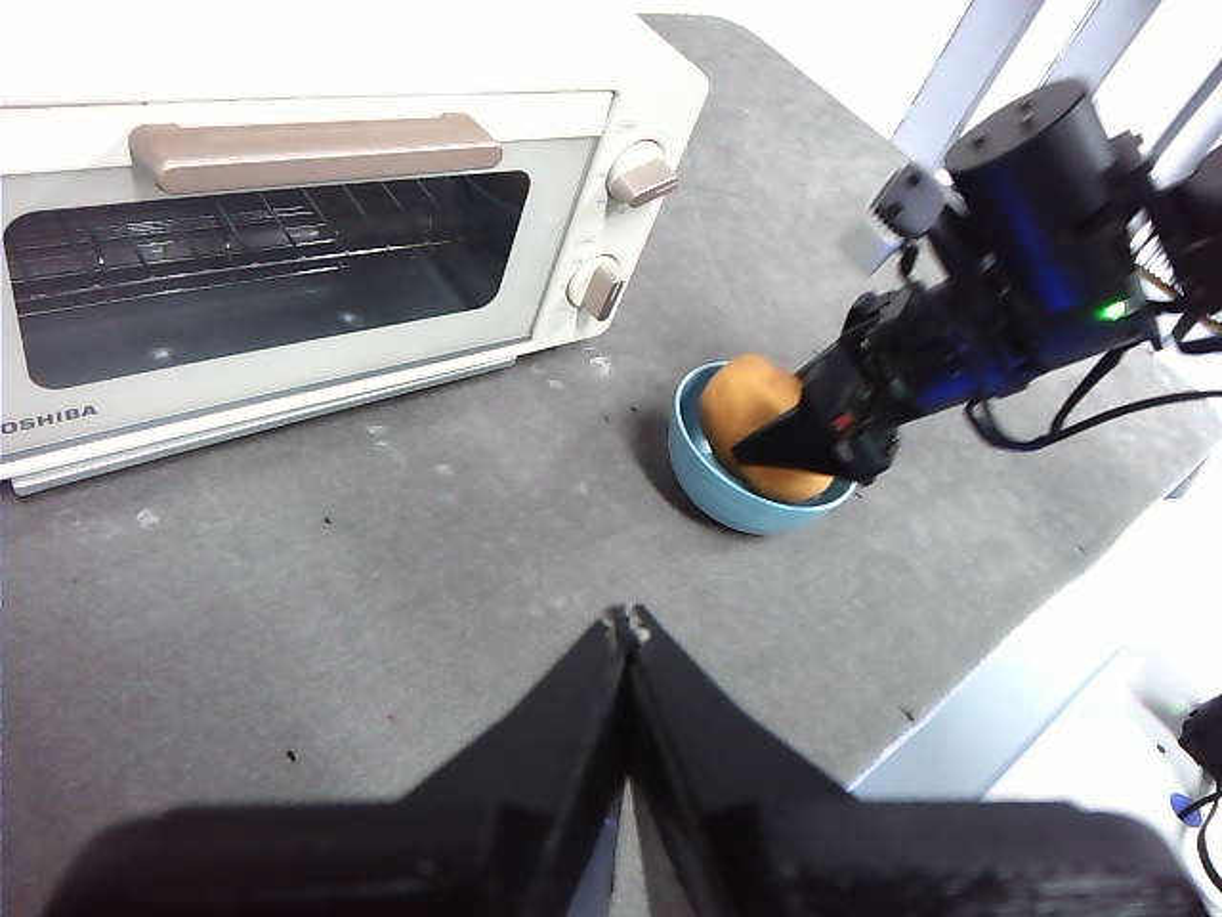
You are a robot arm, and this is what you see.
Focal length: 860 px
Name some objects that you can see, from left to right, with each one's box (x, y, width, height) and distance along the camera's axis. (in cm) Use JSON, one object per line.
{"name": "white toaster oven", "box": [0, 4, 706, 489], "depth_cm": 40.4}
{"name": "blue bowl", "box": [668, 361, 187, 174], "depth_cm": 49.5}

